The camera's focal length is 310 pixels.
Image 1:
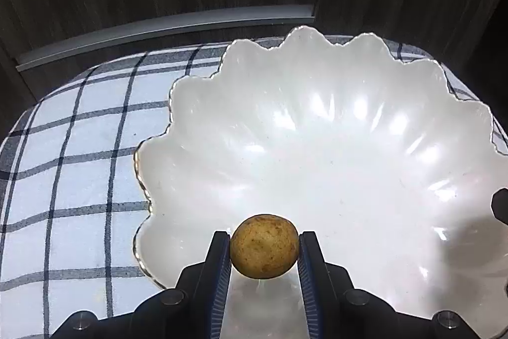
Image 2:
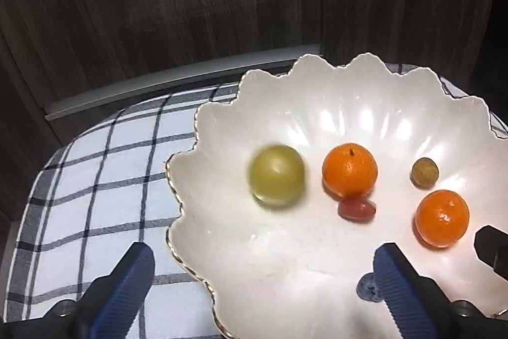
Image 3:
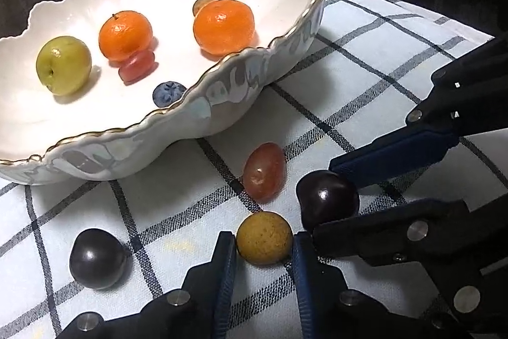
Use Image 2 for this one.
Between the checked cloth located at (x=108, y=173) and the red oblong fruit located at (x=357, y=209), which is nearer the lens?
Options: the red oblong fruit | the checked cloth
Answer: the red oblong fruit
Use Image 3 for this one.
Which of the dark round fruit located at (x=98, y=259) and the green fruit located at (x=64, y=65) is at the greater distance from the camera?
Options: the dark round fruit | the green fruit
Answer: the green fruit
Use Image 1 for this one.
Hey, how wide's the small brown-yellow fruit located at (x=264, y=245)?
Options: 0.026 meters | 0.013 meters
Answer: 0.026 meters
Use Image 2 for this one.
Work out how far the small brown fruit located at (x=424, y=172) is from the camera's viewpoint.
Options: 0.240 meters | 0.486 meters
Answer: 0.240 meters
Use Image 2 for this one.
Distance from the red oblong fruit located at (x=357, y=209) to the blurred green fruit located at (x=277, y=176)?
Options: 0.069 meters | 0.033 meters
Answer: 0.069 meters
